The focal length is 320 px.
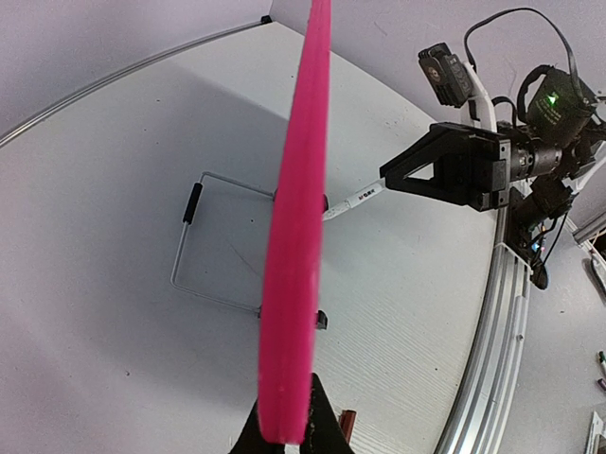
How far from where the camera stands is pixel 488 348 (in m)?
0.38

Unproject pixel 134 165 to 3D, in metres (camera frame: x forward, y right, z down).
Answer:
(0.385, -0.210, -0.073)

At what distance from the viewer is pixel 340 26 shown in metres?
0.71

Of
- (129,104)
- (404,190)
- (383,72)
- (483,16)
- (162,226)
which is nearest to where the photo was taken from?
(404,190)

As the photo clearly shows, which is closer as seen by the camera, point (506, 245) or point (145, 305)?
point (145, 305)

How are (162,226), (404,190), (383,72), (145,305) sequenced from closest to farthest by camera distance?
1. (404,190)
2. (145,305)
3. (162,226)
4. (383,72)

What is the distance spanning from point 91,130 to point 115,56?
0.18 meters

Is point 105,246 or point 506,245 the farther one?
point 506,245

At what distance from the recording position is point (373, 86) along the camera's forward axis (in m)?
0.69

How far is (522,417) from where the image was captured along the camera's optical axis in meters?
0.34

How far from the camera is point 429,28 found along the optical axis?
0.60 metres

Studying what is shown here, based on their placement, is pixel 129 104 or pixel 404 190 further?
pixel 129 104

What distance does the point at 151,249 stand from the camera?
0.33 m

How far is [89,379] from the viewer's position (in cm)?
24.0

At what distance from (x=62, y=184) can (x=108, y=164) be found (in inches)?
2.73

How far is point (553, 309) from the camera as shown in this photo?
0.48 m

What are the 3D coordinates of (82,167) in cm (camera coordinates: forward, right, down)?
(35.8, -27.9, -7.0)

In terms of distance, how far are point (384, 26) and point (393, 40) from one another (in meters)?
0.04

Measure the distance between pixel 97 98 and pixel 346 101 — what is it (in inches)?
18.28

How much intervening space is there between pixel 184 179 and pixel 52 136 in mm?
223

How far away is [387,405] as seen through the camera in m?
0.31

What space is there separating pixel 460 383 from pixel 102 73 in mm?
746

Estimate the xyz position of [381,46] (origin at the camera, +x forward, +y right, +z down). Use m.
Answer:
(0.693, 0.211, -0.427)
